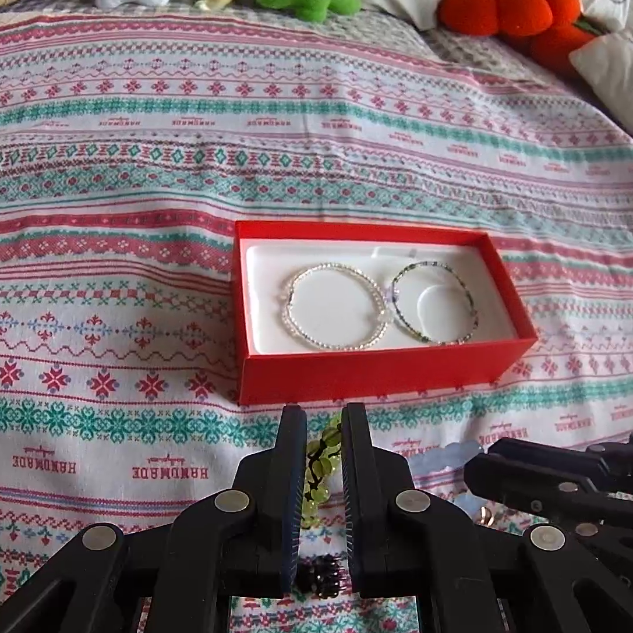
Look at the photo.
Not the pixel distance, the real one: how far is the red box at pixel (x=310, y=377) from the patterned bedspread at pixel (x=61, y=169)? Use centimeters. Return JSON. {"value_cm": 25.5}
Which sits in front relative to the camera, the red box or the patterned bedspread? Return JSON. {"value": "red box"}
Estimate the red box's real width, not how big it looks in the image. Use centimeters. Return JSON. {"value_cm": 11.0}
